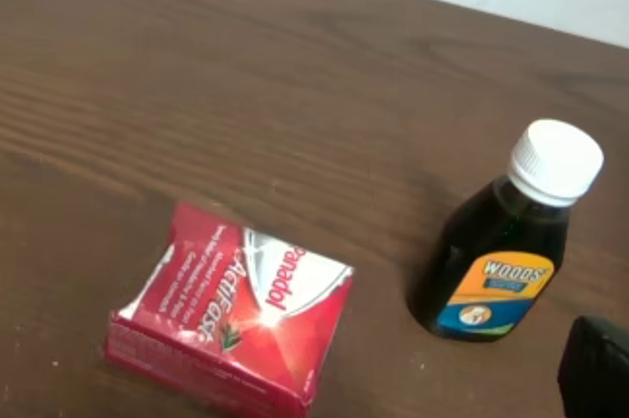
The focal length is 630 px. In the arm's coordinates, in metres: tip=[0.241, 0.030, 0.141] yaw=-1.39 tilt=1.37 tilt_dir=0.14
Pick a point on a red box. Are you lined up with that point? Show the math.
Red box: pixel (225, 329)
Going straight down, the gripper lands: below the picture
Error right in the picture ≈ 0.015 m
Error up in the picture ≈ 0.090 m
Picture right, in the arm's axes = (cos(yaw), sin(yaw)) = (cos(-1.39), sin(-1.39)) = (0.180, -0.984)
Picture up, in the arm's axes = (-sin(yaw), cos(yaw)) = (0.984, 0.180)
Move = error right × picture right + error up × picture up = 0.015 × (0.180, -0.984) + 0.090 × (0.984, 0.180) = (0.091, 0.001) m
Goal = tip + move = (0.241, 0.030) + (0.091, 0.001) = (0.332, 0.031) m
Length of the move = √(0.091² + 0.001²) = 0.091 m
Lined up (within 0.02 m)? 0.091 ≥ 0.02, so no
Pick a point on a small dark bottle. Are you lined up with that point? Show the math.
Small dark bottle: pixel (496, 264)
Going straight down, the gripper lands: below the picture
Error right in the picture ≈ 0.124 m
Error up in the picture ≈ 0.119 m
Picture right, in the arm's axes = (cos(yaw), sin(yaw)) = (cos(-1.39), sin(-1.39)) = (0.180, -0.984)
Picture up, in the arm's axes = (-sin(yaw), cos(yaw)) = (0.984, 0.180)
Move = error right × picture right + error up × picture up = 0.124 × (0.180, -0.984) + 0.119 × (0.984, 0.180) = (0.139, -0.101) m
Goal = tip + move = (0.241, 0.030) + (0.139, -0.101) = (0.380, -0.071) m
Length of the move = √(0.139² + (-0.101)²) = 0.172 m
Lined up (within 0.02 m)? 0.172 ≥ 0.02, so no
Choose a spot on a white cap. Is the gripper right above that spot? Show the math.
White cap: pixel (556, 157)
Going straight down, the gripper lands: below the picture
Error right in the picture ≈ 0.125 m
Error up in the picture ≈ 0.123 m
Picture right, in the arm's axes = (cos(yaw), sin(yaw)) = (cos(-1.39), sin(-1.39)) = (0.180, -0.984)
Picture up, in the arm's axes = (-sin(yaw), cos(yaw)) = (0.984, 0.180)
Move = error right × picture right + error up × picture up = 0.125 × (0.180, -0.984) + 0.123 × (0.984, 0.180) = (0.144, -0.101) m
Goal = tip + move = (0.241, 0.030) + (0.144, -0.101) = (0.385, -0.071) m
Length of the move = √(0.144² + (-0.101)²) = 0.176 m
Lined up (within 0.02 m)? 0.176 ≥ 0.02, so no
